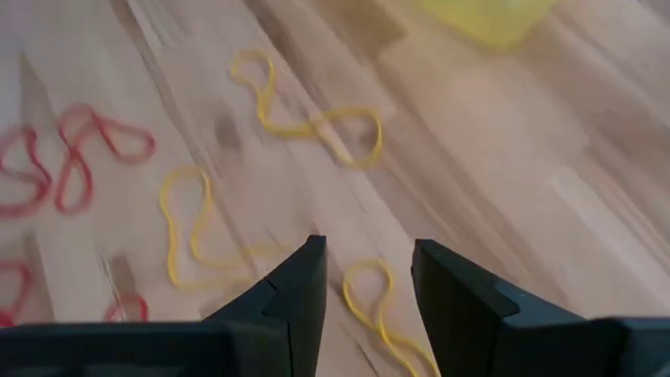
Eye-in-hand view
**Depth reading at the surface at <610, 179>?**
Maybe 19.5 cm.

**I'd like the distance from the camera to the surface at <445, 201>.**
Somewhere near 20.5 cm.

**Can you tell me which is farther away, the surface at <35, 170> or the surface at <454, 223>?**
Farther: the surface at <35, 170>

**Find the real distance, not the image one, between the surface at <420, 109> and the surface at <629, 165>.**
12.5 cm or so.

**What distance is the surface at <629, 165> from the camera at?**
Estimated at 19.6 cm.

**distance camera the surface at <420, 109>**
I'd estimate 22.7 cm.

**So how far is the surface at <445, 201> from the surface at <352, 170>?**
Around 6.1 cm, point to point.

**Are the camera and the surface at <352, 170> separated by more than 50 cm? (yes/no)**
no

